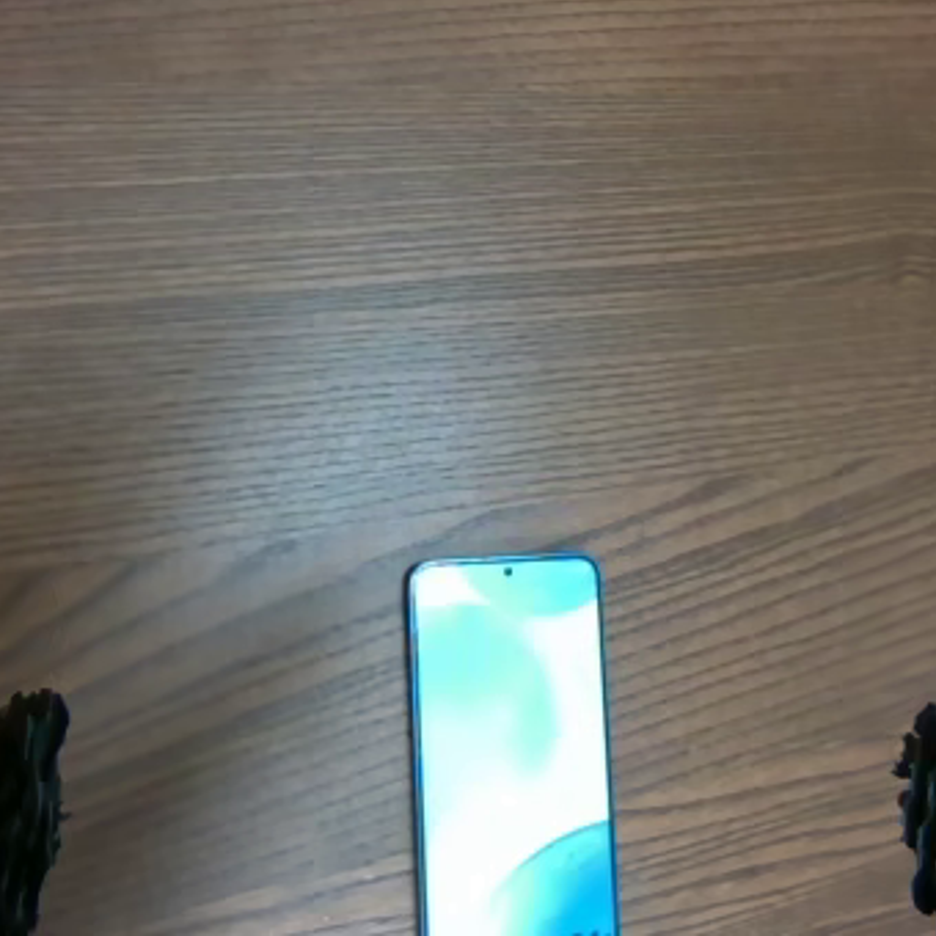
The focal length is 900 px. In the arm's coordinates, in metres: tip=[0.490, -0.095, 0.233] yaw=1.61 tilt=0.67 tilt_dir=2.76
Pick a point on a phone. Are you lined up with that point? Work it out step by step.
Phone: pixel (518, 852)
Where the gripper would land if lowered straight down: (283, 626)
Offset right in the image ≈ 0.087 m
Offset up in the image ≈ -0.081 m
Image right, in the arm's axes = (cos(yaw), sin(yaw)) = (cos(1.61), sin(1.61)) = (-0.039, 0.999)
Image up, in the arm's axes = (-sin(yaw), cos(yaw)) = (-0.999, -0.039)
Move = offset right · image right + offset up · image up = 0.087 · (-0.039, 0.999) + (-0.081) · (-0.999, -0.039) = (0.078, 0.090) m
Goal = tip + move = (0.490, -0.095) + (0.078, 0.090) = (0.568, -0.005) m
Length of the move = √(0.078² + 0.090²) = 0.119 m
Lined up (within 0.02 m)? 0.119 ≥ 0.02, so no
